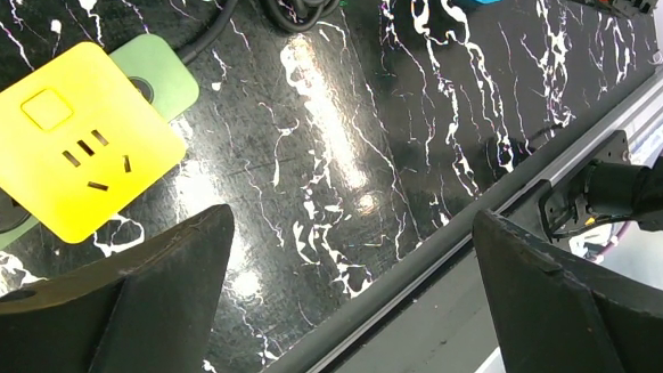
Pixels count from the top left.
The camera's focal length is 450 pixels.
(1) If the camera were level and pointing due north, would the pale green power strip @ <158, 76> be toward the east or west?
Solution: West.
(2) Splitting the photo down the middle, which half would be wrong to throw away if the pale green power strip @ <158, 76> is needed, left or right?
Solution: Left.
(3) With pixel columns counted from the left edge, is the yellow square socket block @ <79, 151>'s column minus the centre column negative or positive?
Solution: Negative.
